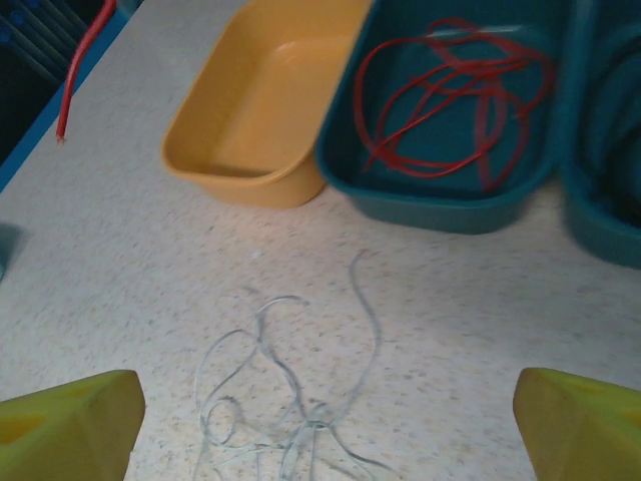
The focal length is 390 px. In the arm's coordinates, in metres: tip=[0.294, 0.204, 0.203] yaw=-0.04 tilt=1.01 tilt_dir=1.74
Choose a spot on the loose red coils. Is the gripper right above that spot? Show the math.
Loose red coils: at (451, 90)
Where the gripper would land: (422, 436)
Error right in the picture ~ 0.065 m
Error up in the picture ~ 0.283 m
Picture right, in the arm's axes = (cos(yaw), sin(yaw)) = (cos(-0.04), sin(-0.04)) = (0.999, -0.040)
Picture up, in the arm's axes = (-sin(yaw), cos(yaw)) = (0.040, 0.999)
Move = error right * picture right + error up * picture up = 0.065 * (0.999, -0.040) + 0.283 * (0.040, 0.999) = (0.076, 0.280) m
New position = tip + move = (0.294, 0.204) + (0.076, 0.280) = (0.370, 0.484) m
Length of the move = sqrt(0.076**2 + 0.280**2) = 0.290 m
Lined up (within 0.02 m)? 0.290 >= 0.02, so no
